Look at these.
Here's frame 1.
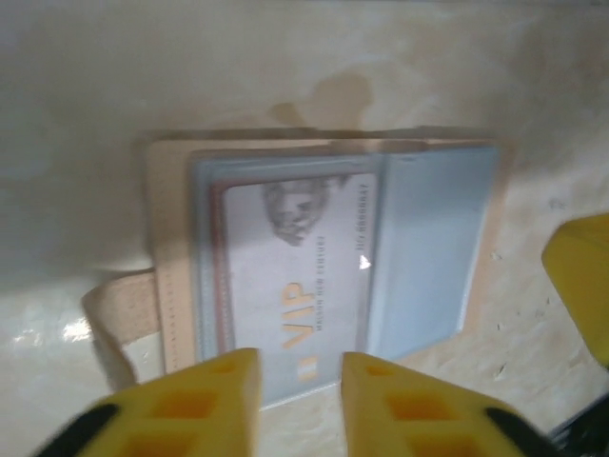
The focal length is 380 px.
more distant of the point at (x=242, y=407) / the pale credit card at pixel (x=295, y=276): The pale credit card at pixel (x=295, y=276)
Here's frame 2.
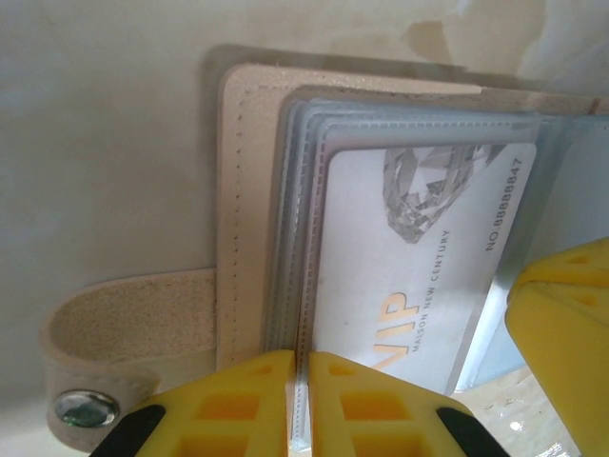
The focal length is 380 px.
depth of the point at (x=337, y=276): 0.085 metres
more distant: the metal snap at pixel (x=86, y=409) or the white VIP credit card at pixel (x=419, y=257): The white VIP credit card
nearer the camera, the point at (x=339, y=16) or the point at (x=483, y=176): The point at (x=339, y=16)
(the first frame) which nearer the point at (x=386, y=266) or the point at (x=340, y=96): The point at (x=340, y=96)
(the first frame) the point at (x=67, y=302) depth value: 0.110 metres
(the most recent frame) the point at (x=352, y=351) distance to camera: 0.098 metres
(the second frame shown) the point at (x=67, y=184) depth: 0.063 metres
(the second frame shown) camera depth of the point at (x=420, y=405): 0.065 metres
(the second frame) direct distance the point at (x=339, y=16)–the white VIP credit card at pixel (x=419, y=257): 0.056 metres
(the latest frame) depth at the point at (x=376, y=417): 0.072 metres
